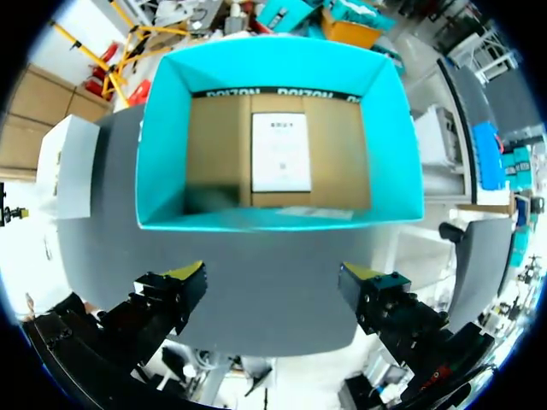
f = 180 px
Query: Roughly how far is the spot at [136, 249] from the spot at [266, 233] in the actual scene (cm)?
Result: approx. 33.4 cm
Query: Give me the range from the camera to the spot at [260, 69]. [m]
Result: approx. 0.267 m
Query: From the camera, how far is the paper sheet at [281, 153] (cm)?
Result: approx. 34.7 cm
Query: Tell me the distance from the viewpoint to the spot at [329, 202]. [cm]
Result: approx. 34.9 cm
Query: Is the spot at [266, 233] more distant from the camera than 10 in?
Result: yep
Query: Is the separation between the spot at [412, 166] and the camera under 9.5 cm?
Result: nope
